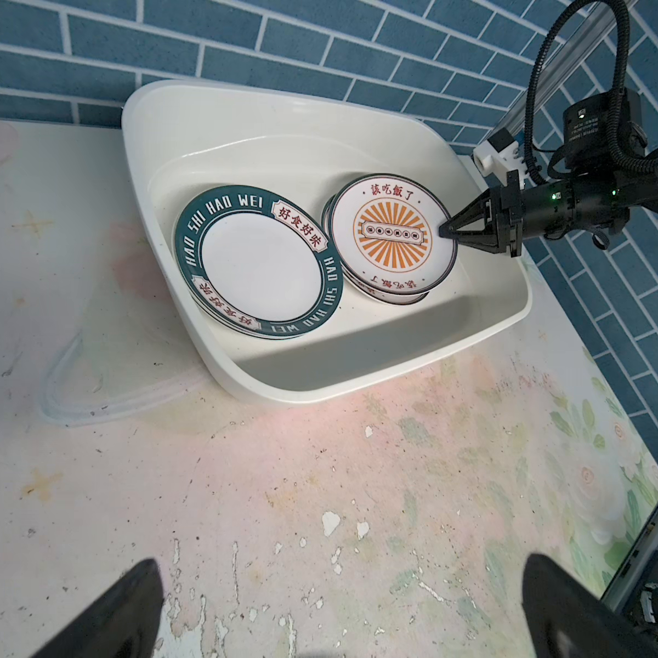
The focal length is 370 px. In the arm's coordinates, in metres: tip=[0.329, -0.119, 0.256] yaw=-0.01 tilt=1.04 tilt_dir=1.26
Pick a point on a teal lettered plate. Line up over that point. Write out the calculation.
Teal lettered plate: pixel (259, 268)
Going straight down, the gripper lands at: (201, 568)
Error right in the picture ≈ 0.009 m
Error up in the picture ≈ 0.261 m
Picture right, in the arm's axes = (cos(yaw), sin(yaw)) = (cos(-0.01), sin(-0.01)) = (1.000, -0.010)
Picture up, in the arm's axes = (-sin(yaw), cos(yaw)) = (0.010, 1.000)
Move = error right × picture right + error up × picture up = 0.009 × (1.000, -0.010) + 0.261 × (0.010, 1.000) = (0.012, 0.261) m
Goal = tip + move = (0.329, -0.119) + (0.012, 0.261) = (0.341, 0.142) m
Distance to move = √(0.012² + 0.261²) = 0.261 m
Lined up before moving (within 0.02 m)? 0.261 ≥ 0.02, so no
